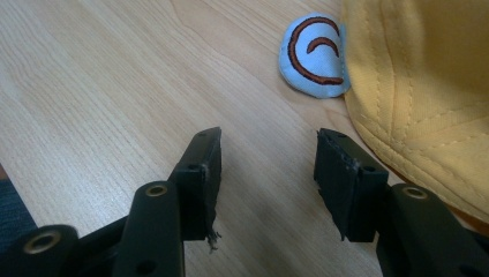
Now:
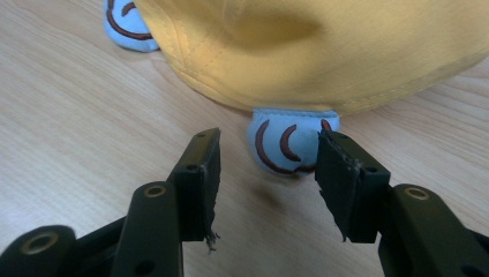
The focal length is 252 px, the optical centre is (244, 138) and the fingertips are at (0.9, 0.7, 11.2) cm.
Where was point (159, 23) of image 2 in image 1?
[371, 74]
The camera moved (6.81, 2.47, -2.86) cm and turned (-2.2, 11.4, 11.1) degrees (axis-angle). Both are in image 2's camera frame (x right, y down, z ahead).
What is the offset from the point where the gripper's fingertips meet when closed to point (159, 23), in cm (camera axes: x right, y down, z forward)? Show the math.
Match in image 1: (371, 74)
Lens distortion: small
With the camera's turn undone = (371, 74) rotated by (2.2, -11.4, -11.1) degrees = (300, 51)
Disparity in x = 300 - 159 = 141 px
Pixels from centre = 300 - 244 = 56 px
Depth = (focal length * move right - pixels from centre * move ahead) / disparity = (252 * 6.81 - 56 * (-2.86)) / 141 = (1716.12 - (-160.16)) / 141 = 1876.28 / 141 = 13.3 cm
Right of the camera = (x - centre x) * depth / focal length = (159 - 244) * 13.3 / 252 = -4.5 cm
Down from the camera = (y - centre y) * depth / focal length = (23 - 138) * 13.3 / 252 = -6.1 cm
From the fingertips = (right, down, depth) - fingertips = (-4.5, -6.1, 13.3) - (0.9, 0.7, 11.2) = (-5.4, -6.8, 2.1) cm
Between the fingers? no
